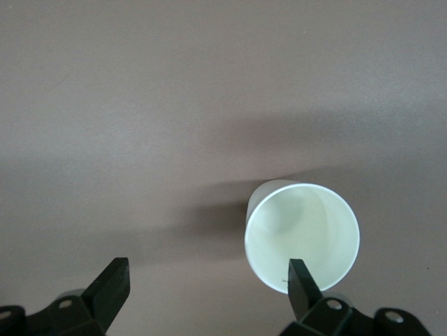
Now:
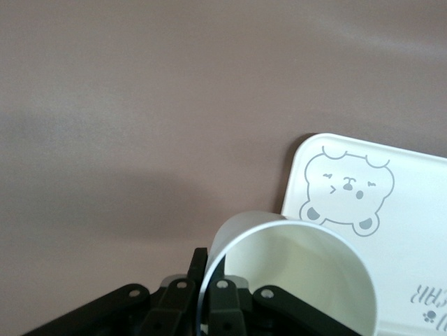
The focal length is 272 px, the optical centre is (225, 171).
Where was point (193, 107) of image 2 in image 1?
[396, 31]
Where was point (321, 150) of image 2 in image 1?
out of view
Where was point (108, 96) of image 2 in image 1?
[299, 40]
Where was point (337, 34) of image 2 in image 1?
out of view
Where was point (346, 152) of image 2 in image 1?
out of view
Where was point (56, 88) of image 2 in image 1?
[241, 45]
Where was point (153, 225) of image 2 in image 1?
[369, 177]
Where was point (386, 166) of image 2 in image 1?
out of view
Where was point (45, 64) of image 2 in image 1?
[225, 20]
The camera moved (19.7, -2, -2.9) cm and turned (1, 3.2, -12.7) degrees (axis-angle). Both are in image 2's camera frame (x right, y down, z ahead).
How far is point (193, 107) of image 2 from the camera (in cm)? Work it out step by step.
In image 1: (396, 31)
Lens distortion: small
Without the rotation = (396, 31) rotated by (-1, -3.2, 12.7) degrees = (399, 79)
Disparity in x = 399 - 193 = 206 px
Pixels from centre = 399 - 225 = 174 px
Depth = (focal length × move right - pixels from centre × move ahead) / disparity = (272 × 19.7 - 174 × (-2.9)) / 206 = (5358.4 - (-504.6)) / 206 = 5863 / 206 = 28.5 cm
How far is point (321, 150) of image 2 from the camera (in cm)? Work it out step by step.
In image 1: out of view, so can't triangulate
Depth by eye ≈ 28.9 cm
